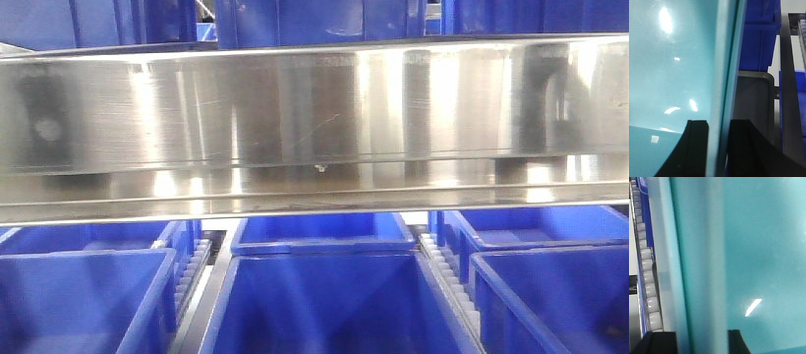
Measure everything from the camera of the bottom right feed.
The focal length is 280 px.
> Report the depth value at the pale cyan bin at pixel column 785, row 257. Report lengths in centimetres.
22.7
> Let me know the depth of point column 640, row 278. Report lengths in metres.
0.598
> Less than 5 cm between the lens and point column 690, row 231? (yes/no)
No.
